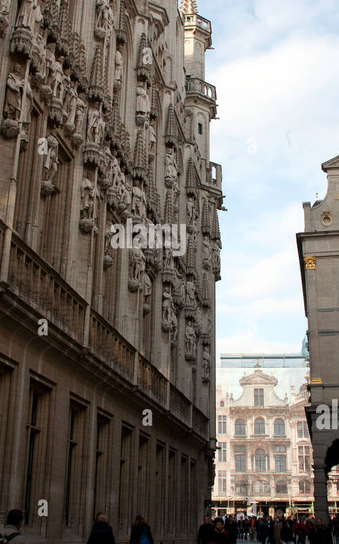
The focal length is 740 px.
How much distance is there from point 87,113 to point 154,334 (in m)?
12.8

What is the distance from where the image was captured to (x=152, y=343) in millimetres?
32532

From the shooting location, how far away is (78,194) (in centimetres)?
2166

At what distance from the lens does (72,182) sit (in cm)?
2151

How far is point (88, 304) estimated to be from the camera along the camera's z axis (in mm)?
21194

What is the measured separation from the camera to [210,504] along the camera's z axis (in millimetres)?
44942

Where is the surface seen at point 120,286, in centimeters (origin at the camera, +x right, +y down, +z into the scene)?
(-178, 54, 2663)

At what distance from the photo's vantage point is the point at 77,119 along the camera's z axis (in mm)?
21622

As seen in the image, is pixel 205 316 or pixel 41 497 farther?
pixel 205 316

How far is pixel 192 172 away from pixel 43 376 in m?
28.5

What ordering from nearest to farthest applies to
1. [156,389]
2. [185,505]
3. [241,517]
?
[156,389] → [185,505] → [241,517]

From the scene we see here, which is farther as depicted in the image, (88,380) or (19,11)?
(88,380)

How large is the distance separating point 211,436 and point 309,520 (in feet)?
37.8

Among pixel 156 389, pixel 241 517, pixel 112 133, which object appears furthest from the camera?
pixel 241 517

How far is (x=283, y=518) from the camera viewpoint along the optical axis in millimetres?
40357

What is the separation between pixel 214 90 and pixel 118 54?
30.6m

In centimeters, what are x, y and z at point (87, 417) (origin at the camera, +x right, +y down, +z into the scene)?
(-234, 413, 2103)

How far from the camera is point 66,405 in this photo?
62.3ft

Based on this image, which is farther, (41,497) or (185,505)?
(185,505)

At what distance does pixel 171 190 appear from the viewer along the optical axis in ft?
120

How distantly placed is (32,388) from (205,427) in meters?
29.0

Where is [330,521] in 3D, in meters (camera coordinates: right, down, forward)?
(10.06, 15.57, 46.60)

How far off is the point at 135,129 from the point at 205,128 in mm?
24936
